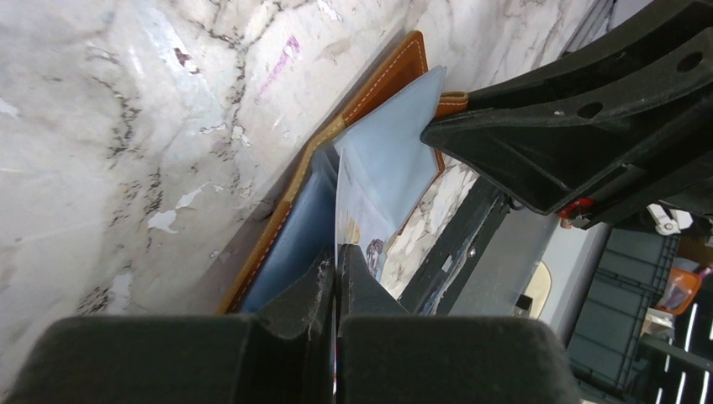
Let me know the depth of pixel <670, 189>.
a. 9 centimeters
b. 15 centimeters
b
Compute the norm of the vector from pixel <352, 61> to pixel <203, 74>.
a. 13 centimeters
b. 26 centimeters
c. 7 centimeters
c
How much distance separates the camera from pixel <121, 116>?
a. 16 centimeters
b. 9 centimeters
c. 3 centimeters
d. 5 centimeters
b
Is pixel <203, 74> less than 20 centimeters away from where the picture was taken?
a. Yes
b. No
a
